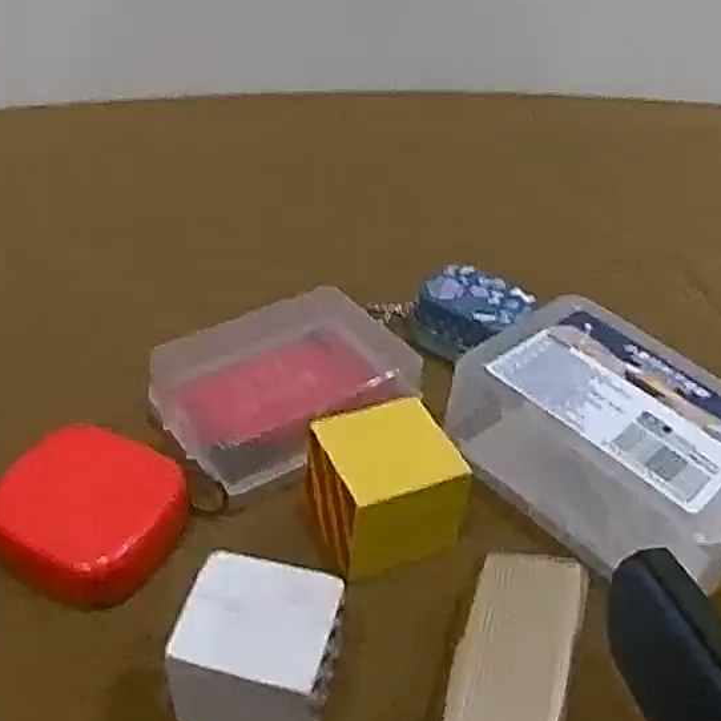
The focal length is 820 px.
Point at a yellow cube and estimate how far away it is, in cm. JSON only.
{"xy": [387, 494], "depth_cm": 18.7}
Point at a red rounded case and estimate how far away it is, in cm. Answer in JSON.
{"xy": [84, 514], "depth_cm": 19.5}
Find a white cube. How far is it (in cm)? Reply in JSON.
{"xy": [257, 651], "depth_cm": 14.8}
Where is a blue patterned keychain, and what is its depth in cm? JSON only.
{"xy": [467, 307], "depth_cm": 26.6}
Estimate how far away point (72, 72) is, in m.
0.44
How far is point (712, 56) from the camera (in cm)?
45.8
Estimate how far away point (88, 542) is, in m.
0.19
